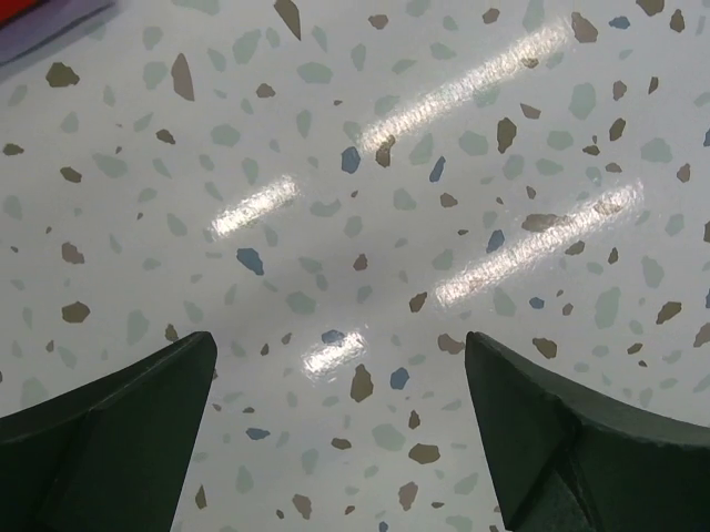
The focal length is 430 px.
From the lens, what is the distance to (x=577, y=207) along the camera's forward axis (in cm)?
26.8

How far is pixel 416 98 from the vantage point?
0.850 feet

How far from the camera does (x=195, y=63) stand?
25.7 centimetres

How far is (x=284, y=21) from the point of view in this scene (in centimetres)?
25.3

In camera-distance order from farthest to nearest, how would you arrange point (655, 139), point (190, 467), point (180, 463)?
point (190, 467) > point (655, 139) > point (180, 463)

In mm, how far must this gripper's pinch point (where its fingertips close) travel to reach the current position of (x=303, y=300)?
135

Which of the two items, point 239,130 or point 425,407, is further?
point 425,407

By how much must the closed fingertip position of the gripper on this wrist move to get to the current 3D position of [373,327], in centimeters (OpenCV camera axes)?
(1.5, 1.3, 13.4)

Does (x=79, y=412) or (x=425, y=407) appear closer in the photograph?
(x=79, y=412)

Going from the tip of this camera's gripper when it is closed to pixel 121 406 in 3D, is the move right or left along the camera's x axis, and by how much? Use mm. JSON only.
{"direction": "left", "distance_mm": 42}

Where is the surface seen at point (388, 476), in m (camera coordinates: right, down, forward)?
(0.018, 0.143, 0.299)

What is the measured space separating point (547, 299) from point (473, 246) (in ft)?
0.198

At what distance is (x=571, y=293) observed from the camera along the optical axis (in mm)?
277

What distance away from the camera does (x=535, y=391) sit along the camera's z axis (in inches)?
3.61

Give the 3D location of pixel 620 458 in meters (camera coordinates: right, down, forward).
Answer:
(0.037, 0.027, 0.062)

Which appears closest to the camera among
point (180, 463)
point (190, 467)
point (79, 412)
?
point (79, 412)

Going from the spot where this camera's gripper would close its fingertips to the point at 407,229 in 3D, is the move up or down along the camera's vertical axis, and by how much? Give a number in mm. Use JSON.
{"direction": "up", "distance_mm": 49}

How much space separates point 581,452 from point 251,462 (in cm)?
27.3

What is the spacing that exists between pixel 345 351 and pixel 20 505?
226 mm

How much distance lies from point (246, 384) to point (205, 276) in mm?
77

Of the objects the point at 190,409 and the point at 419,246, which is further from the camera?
the point at 419,246

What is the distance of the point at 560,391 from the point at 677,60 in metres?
0.264

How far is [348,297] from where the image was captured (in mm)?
279

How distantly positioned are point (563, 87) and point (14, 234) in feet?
1.163

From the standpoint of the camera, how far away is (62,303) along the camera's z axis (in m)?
0.281

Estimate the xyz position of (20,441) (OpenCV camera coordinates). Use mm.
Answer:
(-50, 25, 63)

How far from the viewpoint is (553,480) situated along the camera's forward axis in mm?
83
